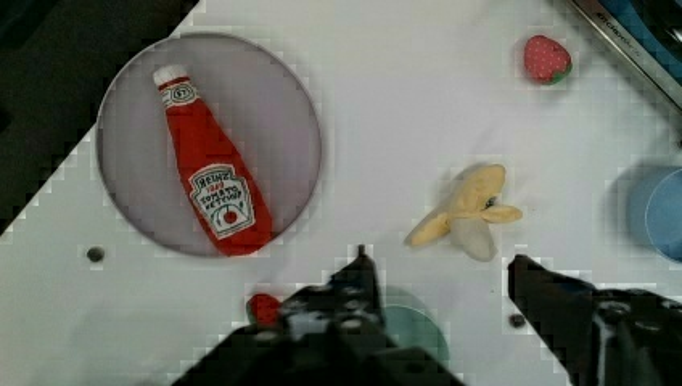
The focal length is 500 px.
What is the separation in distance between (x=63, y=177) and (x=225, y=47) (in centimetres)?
23.3

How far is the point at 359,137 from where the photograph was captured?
0.571m

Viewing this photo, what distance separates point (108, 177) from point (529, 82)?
48.6 cm

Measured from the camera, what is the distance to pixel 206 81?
56.2cm

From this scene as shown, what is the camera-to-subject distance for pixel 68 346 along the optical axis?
21.78 inches

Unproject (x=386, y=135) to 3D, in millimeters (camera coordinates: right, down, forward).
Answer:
(44, -60, 572)

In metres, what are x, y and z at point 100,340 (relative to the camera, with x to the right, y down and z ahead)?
(-0.277, 0.170, 0.556)

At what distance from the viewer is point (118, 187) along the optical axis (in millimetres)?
546

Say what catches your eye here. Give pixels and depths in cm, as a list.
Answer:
- ketchup bottle [208, 187]: 51.4 cm

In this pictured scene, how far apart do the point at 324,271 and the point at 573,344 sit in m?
0.439

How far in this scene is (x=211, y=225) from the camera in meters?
0.518

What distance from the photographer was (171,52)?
0.562m

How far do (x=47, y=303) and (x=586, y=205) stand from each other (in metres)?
0.621

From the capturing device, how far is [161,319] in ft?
1.837

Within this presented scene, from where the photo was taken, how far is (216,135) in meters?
0.528
